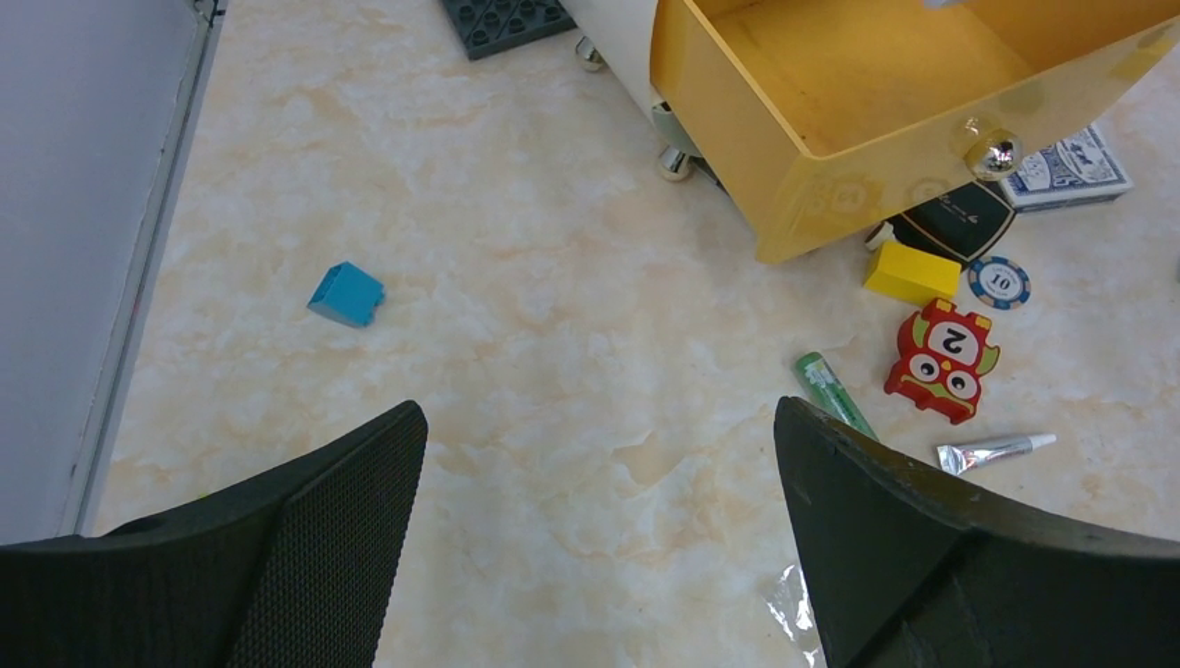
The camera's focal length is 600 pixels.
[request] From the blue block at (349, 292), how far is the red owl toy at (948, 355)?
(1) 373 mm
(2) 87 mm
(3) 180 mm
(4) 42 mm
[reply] 1
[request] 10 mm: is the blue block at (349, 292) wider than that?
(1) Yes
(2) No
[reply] 1
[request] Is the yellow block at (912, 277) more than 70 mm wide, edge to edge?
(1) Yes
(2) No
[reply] 2
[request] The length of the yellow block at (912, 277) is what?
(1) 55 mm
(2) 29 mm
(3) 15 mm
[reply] 1
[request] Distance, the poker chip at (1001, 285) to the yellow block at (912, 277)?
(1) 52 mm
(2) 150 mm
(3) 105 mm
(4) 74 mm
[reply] 4
